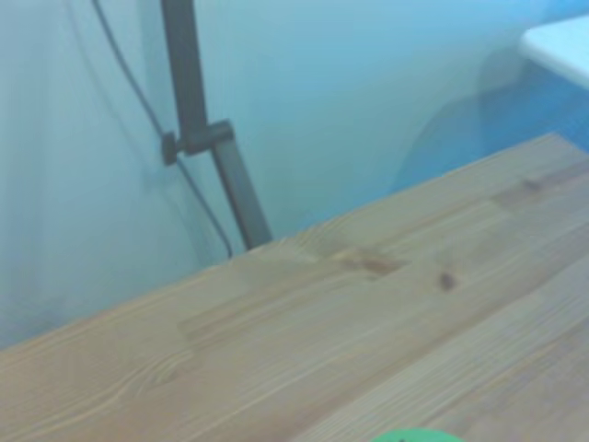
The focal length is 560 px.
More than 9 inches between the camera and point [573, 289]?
yes

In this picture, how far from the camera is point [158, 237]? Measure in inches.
29.0 inches

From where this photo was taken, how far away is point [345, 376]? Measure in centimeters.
40.4 centimeters

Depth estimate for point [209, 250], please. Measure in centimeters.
80.0 centimeters

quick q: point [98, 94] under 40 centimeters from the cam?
no

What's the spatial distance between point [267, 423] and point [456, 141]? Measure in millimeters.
767 millimeters

